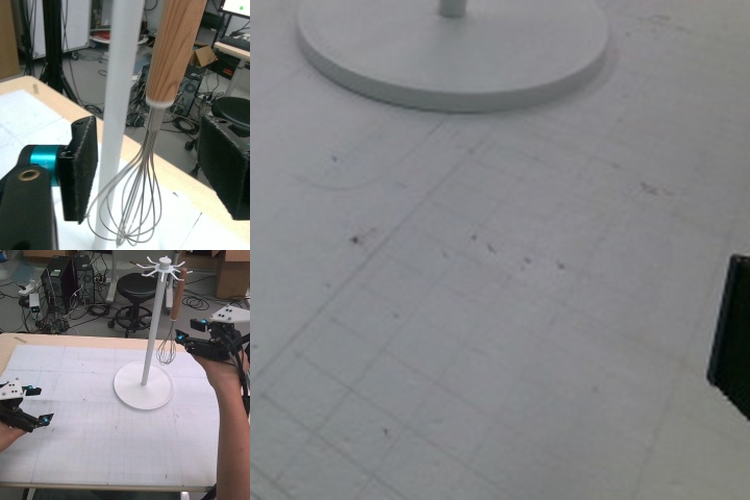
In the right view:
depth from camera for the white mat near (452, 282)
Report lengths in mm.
The depth is 229 mm.
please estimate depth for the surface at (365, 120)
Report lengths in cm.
It's roughly 29.7 cm from the lens.
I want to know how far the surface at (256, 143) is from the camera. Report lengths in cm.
27.2 cm or so.
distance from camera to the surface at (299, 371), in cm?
Approximately 18.9 cm.
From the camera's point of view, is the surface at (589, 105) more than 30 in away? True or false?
False
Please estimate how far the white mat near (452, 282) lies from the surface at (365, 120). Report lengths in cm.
12.2 cm or so.
